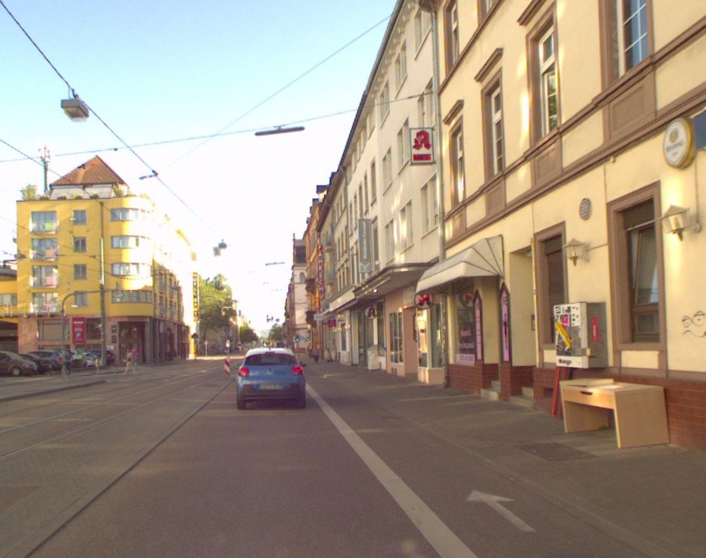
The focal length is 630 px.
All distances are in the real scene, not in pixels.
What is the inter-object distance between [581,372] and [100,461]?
7.84m

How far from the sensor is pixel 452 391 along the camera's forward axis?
18064 mm

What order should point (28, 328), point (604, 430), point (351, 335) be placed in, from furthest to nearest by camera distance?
point (28, 328) > point (351, 335) > point (604, 430)

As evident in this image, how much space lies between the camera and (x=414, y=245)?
23.7 meters

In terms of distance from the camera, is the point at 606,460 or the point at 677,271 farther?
the point at 677,271

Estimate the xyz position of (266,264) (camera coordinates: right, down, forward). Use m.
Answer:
(-7.50, -1.10, 52.51)

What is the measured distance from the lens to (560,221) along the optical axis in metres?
12.1

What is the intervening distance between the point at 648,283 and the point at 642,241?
2.06 ft

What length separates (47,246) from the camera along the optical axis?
61.3 m

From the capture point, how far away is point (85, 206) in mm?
61906

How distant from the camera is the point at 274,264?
52.4 metres

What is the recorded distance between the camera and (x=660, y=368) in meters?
9.05

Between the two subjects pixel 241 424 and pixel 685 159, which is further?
pixel 241 424

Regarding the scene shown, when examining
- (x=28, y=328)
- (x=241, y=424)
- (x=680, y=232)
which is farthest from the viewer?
(x=28, y=328)

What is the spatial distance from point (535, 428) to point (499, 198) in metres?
6.12

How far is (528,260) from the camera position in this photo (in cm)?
1458

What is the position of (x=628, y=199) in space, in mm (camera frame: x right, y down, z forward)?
(3876, -1090, 9896)

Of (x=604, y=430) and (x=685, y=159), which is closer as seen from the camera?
(x=685, y=159)

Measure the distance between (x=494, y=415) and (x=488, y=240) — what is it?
4183 mm

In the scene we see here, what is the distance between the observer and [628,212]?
1003cm

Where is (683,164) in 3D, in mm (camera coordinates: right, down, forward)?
(4007, -1351, 8648)

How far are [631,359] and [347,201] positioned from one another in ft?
112

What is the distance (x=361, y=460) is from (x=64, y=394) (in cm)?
1909
